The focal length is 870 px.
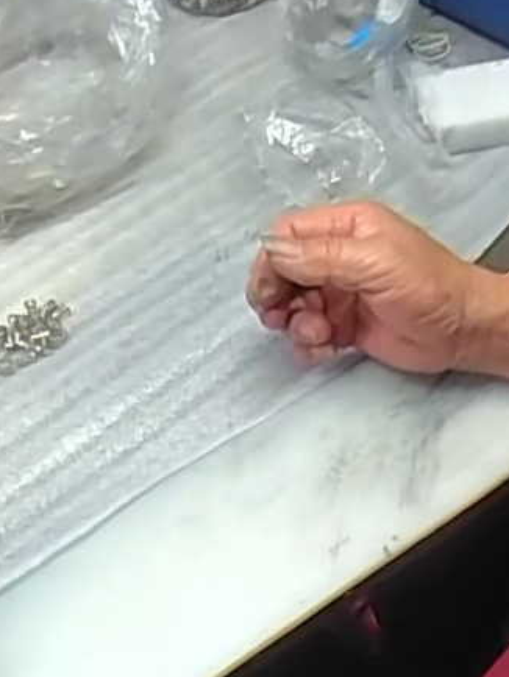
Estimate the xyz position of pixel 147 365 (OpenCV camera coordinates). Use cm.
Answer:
(-5.5, 1.4, 45.3)

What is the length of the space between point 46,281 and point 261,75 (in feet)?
0.728

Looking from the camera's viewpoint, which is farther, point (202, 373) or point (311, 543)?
point (202, 373)

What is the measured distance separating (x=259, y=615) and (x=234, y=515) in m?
0.050

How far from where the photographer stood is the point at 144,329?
18.57 inches

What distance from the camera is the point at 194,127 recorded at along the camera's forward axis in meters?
0.586

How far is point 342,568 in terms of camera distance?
0.364 m

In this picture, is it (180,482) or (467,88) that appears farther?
(467,88)

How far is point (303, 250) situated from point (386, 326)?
0.051 meters

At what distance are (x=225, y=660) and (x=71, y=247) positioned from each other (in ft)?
0.890

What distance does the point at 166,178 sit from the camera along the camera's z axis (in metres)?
0.553

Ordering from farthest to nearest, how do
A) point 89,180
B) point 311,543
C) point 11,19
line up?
point 11,19 → point 89,180 → point 311,543

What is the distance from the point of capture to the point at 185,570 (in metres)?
0.371

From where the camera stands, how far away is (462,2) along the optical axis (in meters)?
0.641

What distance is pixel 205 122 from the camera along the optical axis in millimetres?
591

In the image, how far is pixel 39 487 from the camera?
1.344ft

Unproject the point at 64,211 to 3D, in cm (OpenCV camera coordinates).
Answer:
(-11.1, -7.4, 53.4)

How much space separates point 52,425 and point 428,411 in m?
0.184

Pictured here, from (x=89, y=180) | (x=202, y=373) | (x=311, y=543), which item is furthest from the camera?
(x=89, y=180)

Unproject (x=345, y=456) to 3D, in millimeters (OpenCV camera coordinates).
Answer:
(43, 55, 402)

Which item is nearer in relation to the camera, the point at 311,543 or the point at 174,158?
the point at 311,543

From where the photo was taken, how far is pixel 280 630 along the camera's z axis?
0.349m

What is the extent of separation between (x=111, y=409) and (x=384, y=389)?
0.136 m
